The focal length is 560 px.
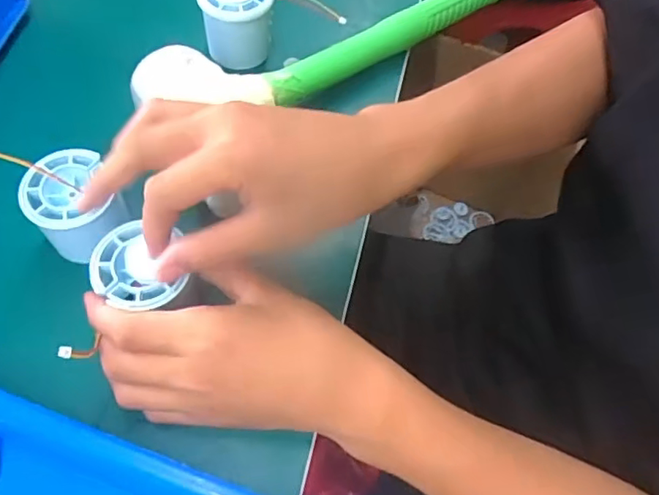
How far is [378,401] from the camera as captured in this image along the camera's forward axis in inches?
11.30

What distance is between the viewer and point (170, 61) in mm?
374

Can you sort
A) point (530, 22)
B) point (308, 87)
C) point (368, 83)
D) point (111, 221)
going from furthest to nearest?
point (530, 22) > point (368, 83) > point (308, 87) > point (111, 221)

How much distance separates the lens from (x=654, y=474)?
319mm

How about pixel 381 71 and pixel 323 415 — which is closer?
pixel 323 415

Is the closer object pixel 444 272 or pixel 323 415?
pixel 323 415

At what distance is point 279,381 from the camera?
0.283 metres

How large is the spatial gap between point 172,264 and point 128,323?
40 mm

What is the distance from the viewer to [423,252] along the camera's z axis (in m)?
0.596

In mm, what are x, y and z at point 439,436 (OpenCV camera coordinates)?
(54, 94, 288)

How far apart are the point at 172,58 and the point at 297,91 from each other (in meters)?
0.089

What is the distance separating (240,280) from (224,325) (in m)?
0.041

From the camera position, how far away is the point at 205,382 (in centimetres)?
28.2

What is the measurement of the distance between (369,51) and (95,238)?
246 millimetres

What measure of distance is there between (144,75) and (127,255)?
13.3 centimetres

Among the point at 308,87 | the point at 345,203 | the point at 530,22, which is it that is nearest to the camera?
the point at 345,203

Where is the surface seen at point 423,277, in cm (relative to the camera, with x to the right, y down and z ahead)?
(9.4, 3.1, 58.5)

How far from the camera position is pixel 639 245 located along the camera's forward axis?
330 mm

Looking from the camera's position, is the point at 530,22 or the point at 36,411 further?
the point at 530,22

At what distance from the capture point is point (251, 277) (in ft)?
1.042

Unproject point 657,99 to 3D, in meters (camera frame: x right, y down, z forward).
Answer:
(0.169, -0.077, 0.297)

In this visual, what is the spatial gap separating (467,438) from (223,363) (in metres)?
0.130

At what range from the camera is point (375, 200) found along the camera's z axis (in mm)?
293
